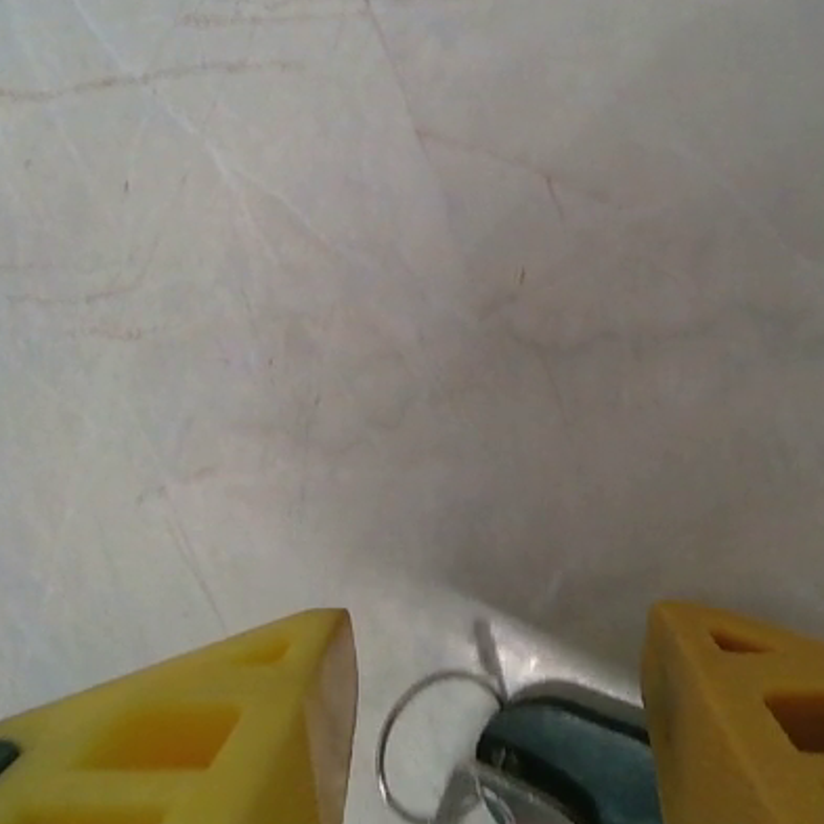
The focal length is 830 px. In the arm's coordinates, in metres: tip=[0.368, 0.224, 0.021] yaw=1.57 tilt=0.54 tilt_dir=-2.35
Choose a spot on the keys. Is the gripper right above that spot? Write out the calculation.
Keys: at (548, 745)
Where the gripper would land: (526, 621)
Gap right in the picture ≈ 0.003 m
Gap up in the picture ≈ -0.015 m
Picture right, in the arm's axes = (cos(yaw), sin(yaw)) = (cos(1.57), sin(1.57)) = (0.001, 1.000)
Picture up, in the arm's axes = (-sin(yaw), cos(yaw)) = (-1.000, 0.001)
Move = gap right × picture right + gap up × picture up = 0.003 × (0.001, 1.000) + (-0.015) × (-1.000, 0.001) = (0.015, 0.003) m
Target = tip + move = (0.368, 0.224) + (0.015, 0.003) = (0.383, 0.227) m
Distance to move = √(0.015² + 0.003²) = 0.015 m
Lined up (within 0.02 m)? 0.015 < 0.02, so yes
